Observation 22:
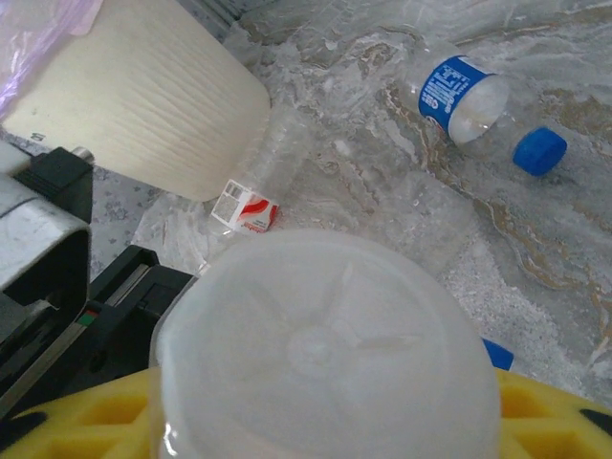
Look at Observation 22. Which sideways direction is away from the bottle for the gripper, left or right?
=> left
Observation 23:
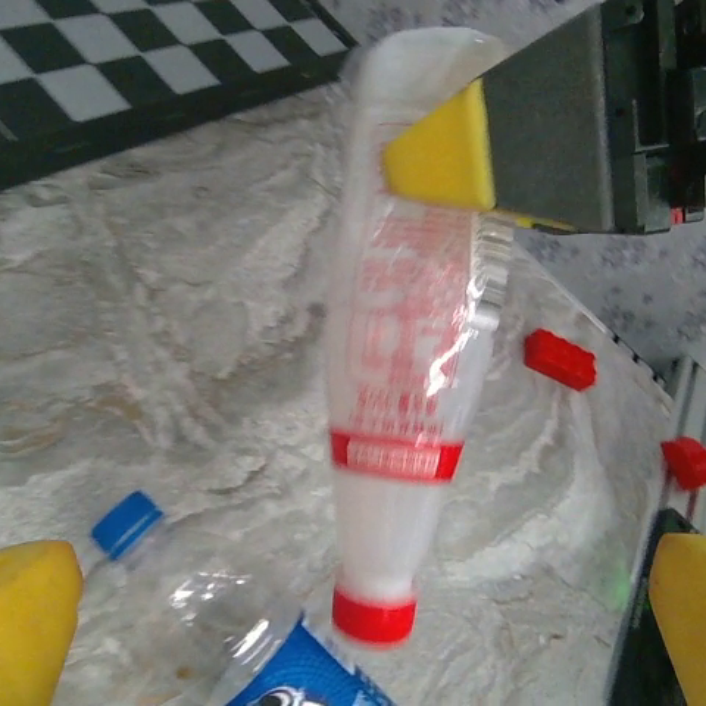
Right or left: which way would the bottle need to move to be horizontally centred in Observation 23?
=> right
